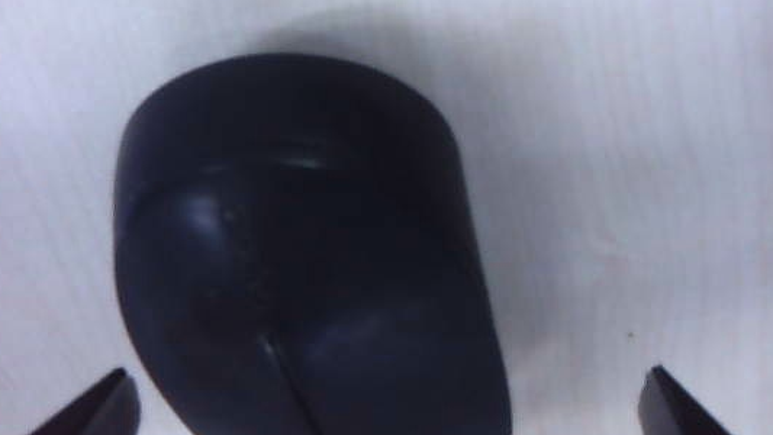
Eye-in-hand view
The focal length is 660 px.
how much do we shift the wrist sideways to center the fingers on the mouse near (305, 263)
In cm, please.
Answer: Measured sideways from the fingers, the position of the mouse near (305, 263) is 1.3 cm to the left.
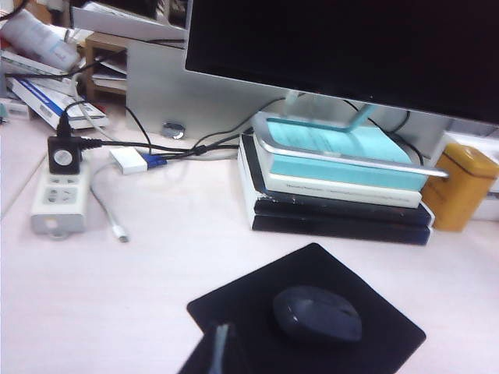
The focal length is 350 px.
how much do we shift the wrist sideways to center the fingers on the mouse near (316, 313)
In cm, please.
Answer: Measured sideways from the fingers, the position of the mouse near (316, 313) is 6.9 cm to the right.
